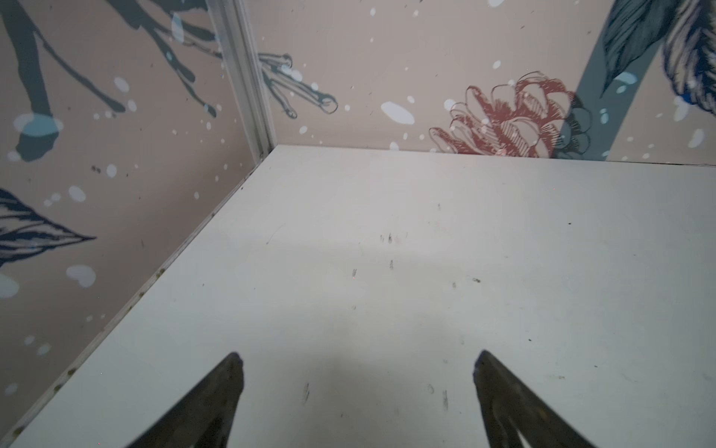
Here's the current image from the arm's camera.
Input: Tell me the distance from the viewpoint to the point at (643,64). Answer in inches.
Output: 14.5 in
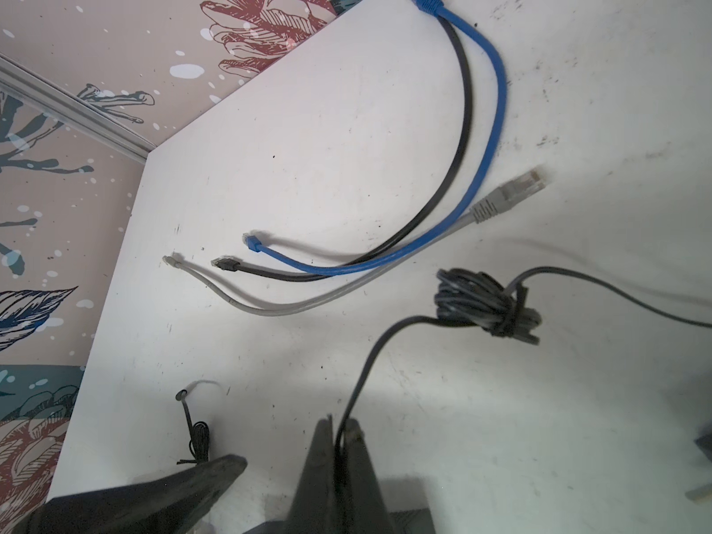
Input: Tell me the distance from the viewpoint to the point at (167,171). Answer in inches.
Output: 21.7 in
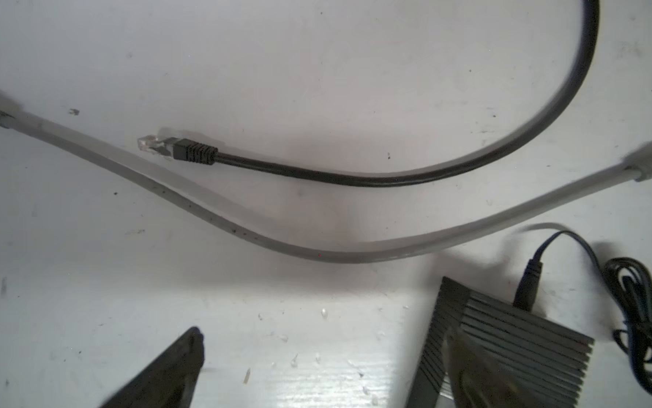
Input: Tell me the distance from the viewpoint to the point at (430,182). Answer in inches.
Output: 6.2 in
